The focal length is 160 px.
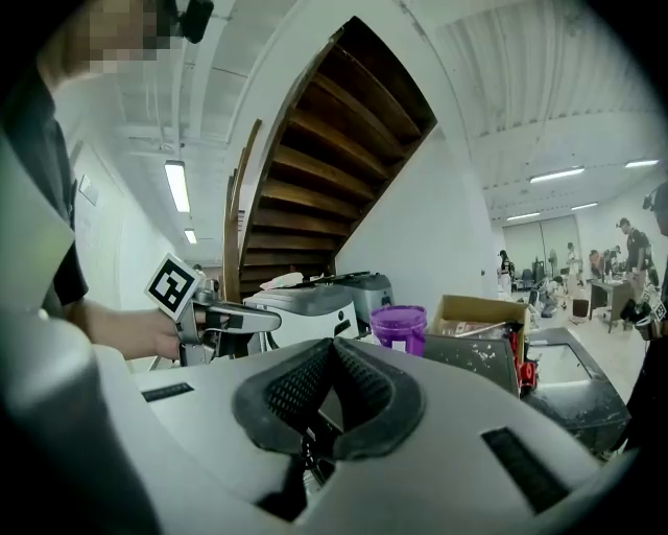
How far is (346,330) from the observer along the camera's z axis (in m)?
0.828

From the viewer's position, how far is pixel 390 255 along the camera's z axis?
1.605 m

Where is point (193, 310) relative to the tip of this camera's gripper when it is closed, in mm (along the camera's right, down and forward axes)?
(-169, 7, 49)

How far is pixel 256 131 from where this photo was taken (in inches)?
37.60

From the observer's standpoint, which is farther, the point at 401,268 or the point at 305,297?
the point at 401,268

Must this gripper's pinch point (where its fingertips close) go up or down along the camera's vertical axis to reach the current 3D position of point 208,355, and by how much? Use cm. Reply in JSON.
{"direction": "down", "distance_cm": 7.5}

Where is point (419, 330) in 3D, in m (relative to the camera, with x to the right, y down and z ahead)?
(0.215, 0.171, 0.355)

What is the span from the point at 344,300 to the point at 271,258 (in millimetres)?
1183

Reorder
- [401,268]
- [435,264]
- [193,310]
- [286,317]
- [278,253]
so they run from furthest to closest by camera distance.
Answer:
1. [278,253]
2. [401,268]
3. [435,264]
4. [286,317]
5. [193,310]

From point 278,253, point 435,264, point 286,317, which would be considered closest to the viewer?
point 286,317

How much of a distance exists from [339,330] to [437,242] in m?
1.173

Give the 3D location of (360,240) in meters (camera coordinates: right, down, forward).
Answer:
(0.318, -0.268, 1.872)

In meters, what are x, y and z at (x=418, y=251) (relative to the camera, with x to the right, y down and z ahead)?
(0.803, -0.113, 1.408)

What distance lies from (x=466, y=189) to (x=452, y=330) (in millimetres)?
1202

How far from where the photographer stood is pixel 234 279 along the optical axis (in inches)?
57.80

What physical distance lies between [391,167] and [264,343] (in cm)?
188.6

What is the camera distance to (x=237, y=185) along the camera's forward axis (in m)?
1.238

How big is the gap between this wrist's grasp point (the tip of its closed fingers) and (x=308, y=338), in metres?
0.654

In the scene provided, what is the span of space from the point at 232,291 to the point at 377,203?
5.968ft

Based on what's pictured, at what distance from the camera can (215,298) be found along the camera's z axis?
0.201 metres

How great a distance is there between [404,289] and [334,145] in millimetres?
1439

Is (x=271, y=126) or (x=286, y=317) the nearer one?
(x=286, y=317)

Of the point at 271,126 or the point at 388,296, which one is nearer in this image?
the point at 271,126

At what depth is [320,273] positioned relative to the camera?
232.1 cm

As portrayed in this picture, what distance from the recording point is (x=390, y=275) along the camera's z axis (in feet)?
5.294

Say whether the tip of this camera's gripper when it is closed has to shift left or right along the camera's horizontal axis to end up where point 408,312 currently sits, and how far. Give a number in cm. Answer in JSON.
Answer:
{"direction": "right", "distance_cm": 21.5}

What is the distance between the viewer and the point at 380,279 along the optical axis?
4.473 feet
